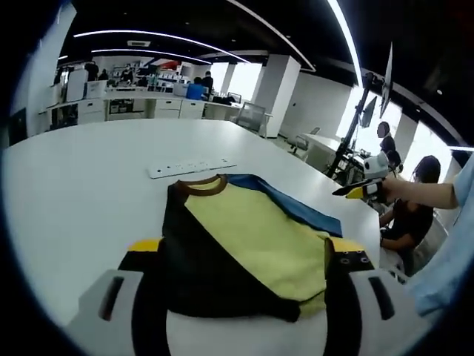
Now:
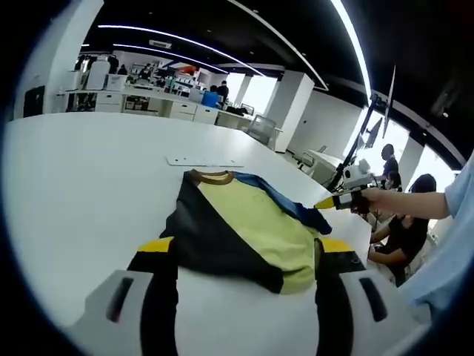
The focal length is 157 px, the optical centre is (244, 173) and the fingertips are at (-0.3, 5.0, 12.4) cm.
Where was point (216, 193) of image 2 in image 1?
[208, 207]
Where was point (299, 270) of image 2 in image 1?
[315, 296]
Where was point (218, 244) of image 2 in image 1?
[216, 278]
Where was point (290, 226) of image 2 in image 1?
[299, 234]
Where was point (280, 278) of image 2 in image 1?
[296, 308]
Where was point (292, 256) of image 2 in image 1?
[306, 278]
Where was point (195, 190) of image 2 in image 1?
[183, 209]
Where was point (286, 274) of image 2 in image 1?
[302, 302]
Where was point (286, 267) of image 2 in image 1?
[302, 296]
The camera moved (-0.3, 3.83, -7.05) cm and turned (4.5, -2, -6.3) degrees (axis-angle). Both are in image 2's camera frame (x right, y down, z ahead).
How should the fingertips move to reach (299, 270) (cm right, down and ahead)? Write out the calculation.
In image 1: (315, 296)
Lens distortion: too large to triangulate
Estimated depth ≈ 21.8 cm
Right of the camera ≈ 9.4 cm
Down from the camera ≈ 16.5 cm
Offset = (right, down, depth) - fingertips = (9.4, 16.5, 21.8) - (-0.3, 5.0, 12.4) = (9.7, 11.5, 9.4) cm
Would the fingertips close on that exact spot? no
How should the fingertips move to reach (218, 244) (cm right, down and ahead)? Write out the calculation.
In image 1: (216, 278)
Lens distortion: too large to triangulate
Estimated depth ≈ 22.7 cm
Right of the camera ≈ -4.1 cm
Down from the camera ≈ 11.1 cm
Offset = (right, down, depth) - fingertips = (-4.1, 11.1, 22.7) - (-0.3, 5.0, 12.4) = (-3.8, 6.1, 10.3) cm
Would the fingertips close on that exact spot? no
